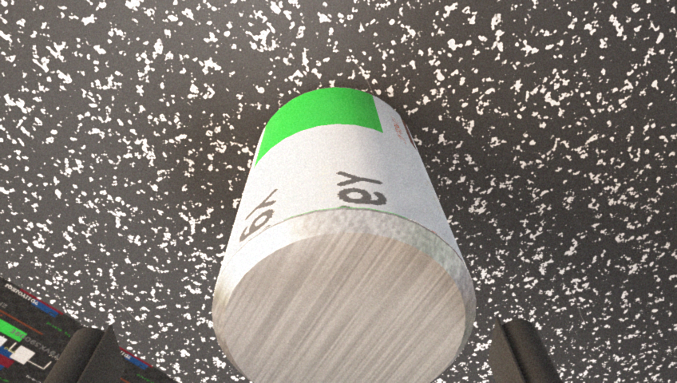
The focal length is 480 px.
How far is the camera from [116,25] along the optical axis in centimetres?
19.6

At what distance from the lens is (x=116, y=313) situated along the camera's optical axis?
10.64 inches

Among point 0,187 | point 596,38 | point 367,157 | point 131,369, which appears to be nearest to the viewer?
point 367,157

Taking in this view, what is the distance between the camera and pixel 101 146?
221 millimetres

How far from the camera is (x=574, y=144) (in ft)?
0.746

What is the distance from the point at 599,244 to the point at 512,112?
9.6cm

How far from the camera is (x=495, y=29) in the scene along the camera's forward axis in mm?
200

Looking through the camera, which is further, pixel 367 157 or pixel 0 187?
pixel 0 187

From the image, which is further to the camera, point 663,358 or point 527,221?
point 663,358

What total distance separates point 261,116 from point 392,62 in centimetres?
6.3

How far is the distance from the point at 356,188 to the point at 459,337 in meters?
0.051

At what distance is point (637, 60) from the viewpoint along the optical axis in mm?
209

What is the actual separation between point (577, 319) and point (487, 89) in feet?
0.517

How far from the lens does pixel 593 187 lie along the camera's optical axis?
0.239 meters

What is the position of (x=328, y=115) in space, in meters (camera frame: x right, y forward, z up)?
(-0.004, 0.176, 0.028)

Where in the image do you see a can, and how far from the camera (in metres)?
[341, 253], 0.119 metres

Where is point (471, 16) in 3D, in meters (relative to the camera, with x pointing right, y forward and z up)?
(0.055, 0.198, 0.072)

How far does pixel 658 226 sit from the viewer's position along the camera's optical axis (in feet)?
0.825
